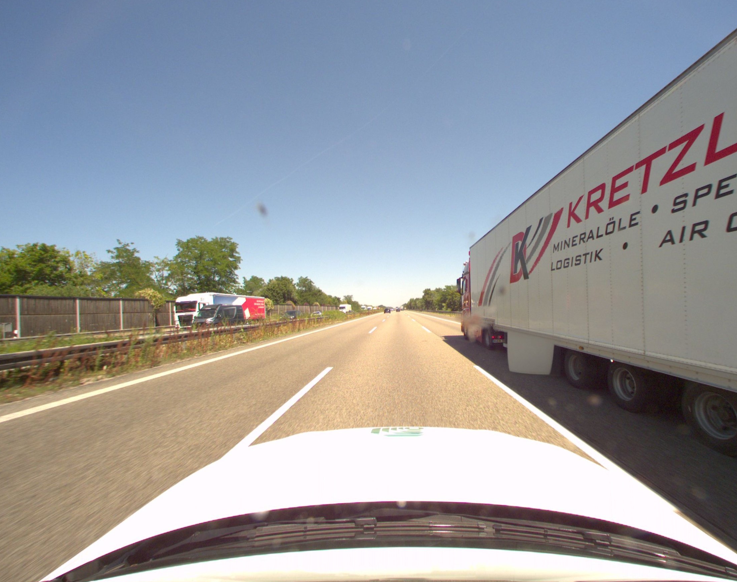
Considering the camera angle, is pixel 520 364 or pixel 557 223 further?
pixel 520 364

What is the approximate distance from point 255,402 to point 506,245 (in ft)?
23.9

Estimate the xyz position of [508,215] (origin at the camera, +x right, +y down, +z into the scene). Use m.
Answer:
(3.84, -2.00, 8.58)

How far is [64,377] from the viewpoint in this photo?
24.8ft

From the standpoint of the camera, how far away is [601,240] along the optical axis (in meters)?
4.64

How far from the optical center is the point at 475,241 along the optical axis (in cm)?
1229

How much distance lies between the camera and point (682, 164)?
3226 millimetres

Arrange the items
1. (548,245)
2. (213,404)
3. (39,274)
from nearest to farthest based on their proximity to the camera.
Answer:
(213,404)
(548,245)
(39,274)

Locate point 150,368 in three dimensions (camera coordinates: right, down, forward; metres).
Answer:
(-5.61, 2.01, 8.82)

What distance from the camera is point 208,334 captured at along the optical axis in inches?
480

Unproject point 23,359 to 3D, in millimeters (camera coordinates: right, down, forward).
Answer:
(-6870, 1382, 7021)

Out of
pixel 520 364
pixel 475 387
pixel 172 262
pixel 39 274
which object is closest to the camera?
pixel 475 387

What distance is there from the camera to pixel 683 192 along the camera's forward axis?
3198 mm

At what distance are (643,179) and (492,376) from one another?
424 centimetres

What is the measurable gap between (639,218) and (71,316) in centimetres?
3978

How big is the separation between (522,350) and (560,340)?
213cm

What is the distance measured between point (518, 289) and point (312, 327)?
20.1 metres

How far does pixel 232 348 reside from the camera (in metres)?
13.2

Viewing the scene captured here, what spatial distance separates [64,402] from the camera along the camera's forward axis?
223 inches

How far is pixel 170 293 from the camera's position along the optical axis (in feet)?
180

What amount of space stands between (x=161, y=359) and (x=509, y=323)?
10.0 meters

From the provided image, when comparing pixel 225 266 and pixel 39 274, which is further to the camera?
pixel 225 266

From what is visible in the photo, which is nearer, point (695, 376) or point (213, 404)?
point (695, 376)
